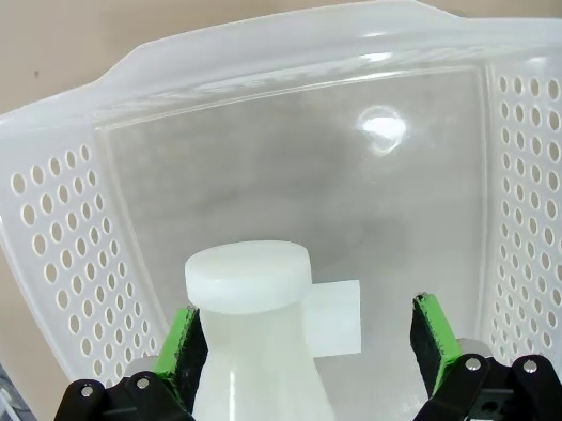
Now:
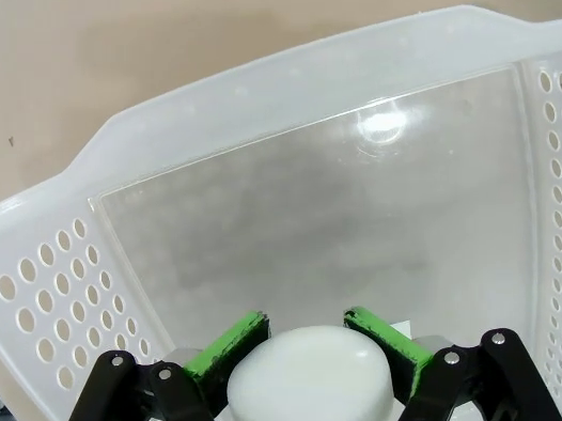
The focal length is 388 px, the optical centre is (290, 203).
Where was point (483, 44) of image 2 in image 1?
[417, 27]
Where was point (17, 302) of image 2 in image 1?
[25, 198]
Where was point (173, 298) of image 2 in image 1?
[155, 230]
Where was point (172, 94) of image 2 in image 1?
[187, 35]
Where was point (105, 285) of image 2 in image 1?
[97, 206]
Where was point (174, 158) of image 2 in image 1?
[180, 83]
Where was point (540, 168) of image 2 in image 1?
[493, 160]
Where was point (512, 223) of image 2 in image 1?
[463, 207]
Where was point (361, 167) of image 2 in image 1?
[332, 134]
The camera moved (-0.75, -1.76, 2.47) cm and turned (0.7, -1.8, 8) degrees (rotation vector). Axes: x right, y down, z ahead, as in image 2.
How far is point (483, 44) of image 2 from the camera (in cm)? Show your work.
In image 1: (417, 27)
Lens distortion: too large to triangulate
Estimated depth ≈ 6.1 cm
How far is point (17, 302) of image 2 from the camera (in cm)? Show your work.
In image 1: (25, 198)
Lens distortion: too large to triangulate
Estimated depth ≈ 9.6 cm
